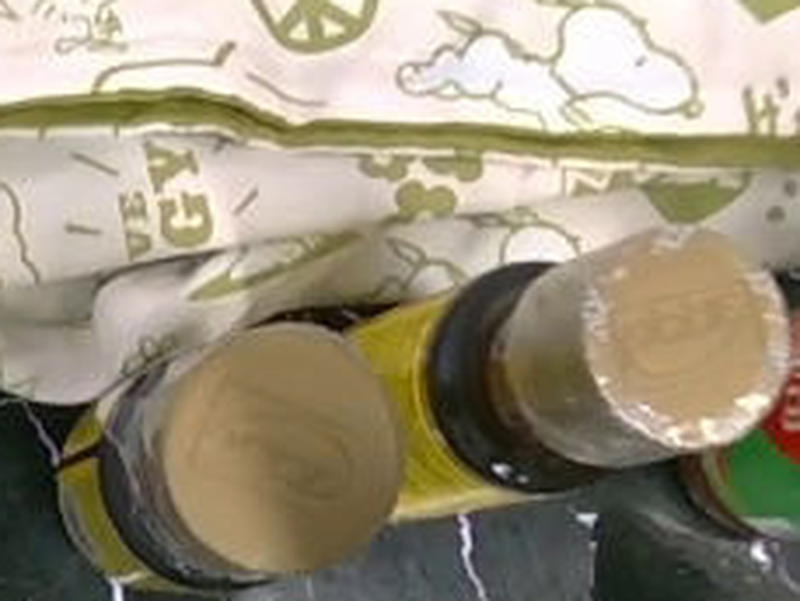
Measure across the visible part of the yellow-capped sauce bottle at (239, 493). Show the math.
Real span: about 2.7 cm
Edge pixels: (189, 358), (271, 578)
Span in pixels = sqrt((271 - 189)^2 + (578 - 358)^2) = 235 px
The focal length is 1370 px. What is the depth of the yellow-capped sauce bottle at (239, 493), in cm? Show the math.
Distance from the camera = focal length * real span / span in pixels = 1370 * 2.7 / 235 = 15.7 cm
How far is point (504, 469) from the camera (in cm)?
20.4
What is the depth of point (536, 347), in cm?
17.7
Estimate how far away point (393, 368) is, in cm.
22.8
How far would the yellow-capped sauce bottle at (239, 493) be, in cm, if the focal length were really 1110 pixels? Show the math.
Distance from the camera = focal length * real span / span in pixels = 1110 * 2.7 / 235 = 12.8 cm
